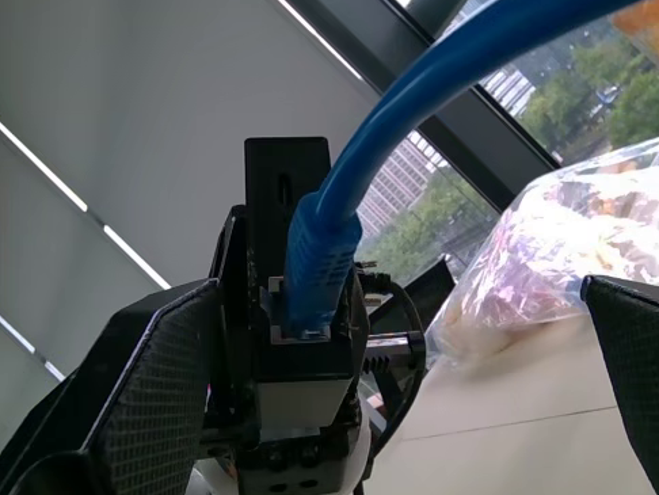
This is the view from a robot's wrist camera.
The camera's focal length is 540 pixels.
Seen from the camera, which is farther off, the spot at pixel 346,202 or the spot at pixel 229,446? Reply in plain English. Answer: Of the spot at pixel 346,202 and the spot at pixel 229,446, the more distant from the viewpoint is the spot at pixel 229,446.
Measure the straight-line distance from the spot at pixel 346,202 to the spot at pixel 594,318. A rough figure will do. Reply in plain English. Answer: Measured in 3D, the distance from the spot at pixel 346,202 to the spot at pixel 594,318 is 57 millimetres.
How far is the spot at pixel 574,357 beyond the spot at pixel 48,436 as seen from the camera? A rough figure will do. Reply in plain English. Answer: How much farther the spot at pixel 574,357 is than the spot at pixel 48,436 from the camera: 361 millimetres.
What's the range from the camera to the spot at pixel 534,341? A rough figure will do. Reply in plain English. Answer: The distance from the camera to the spot at pixel 534,341 is 497 millimetres.
